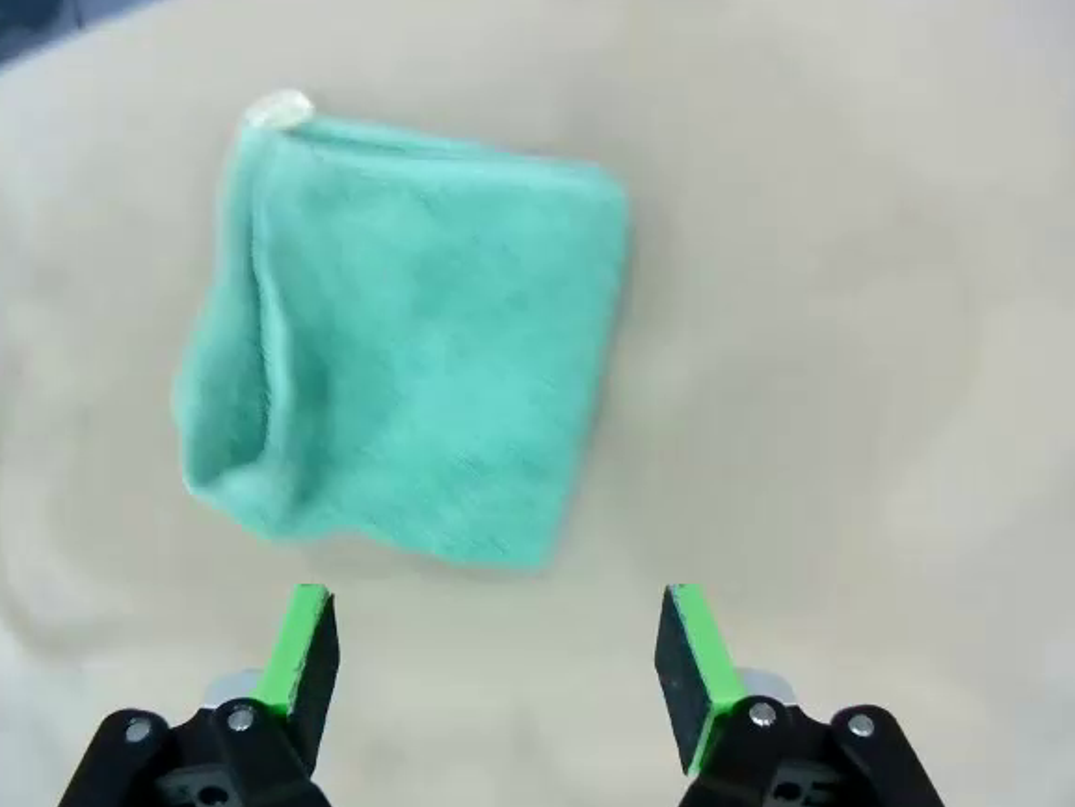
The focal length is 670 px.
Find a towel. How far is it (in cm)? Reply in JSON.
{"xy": [408, 341], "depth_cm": 27.9}
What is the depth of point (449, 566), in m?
0.310
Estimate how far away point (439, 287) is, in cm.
27.5
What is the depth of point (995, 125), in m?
0.244
